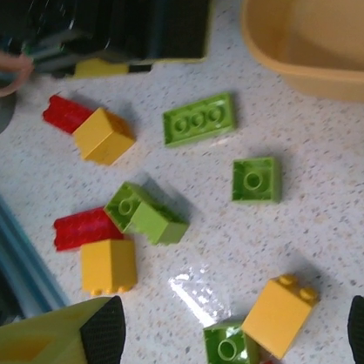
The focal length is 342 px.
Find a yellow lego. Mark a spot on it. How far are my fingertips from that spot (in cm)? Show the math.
Where the fingertips would meet: pixel (236, 313), depth ≈ 9.3 cm
Yellow lego: pixel (281, 317), depth ≈ 21.1 cm
Ahead = object depth - fingertip depth = 21.1 - 9.3 = 11.8 cm
Right of the fingertips ≈ 3.0 cm
Down from the fingertips ≈ 4.6 cm
Straight-line distance = √(ahead² + right² + down²) = √(11.8² + 3.0² + 4.6²) = 13.0 cm
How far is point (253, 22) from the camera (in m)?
0.23
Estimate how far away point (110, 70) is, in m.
0.24
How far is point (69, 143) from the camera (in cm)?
35.8
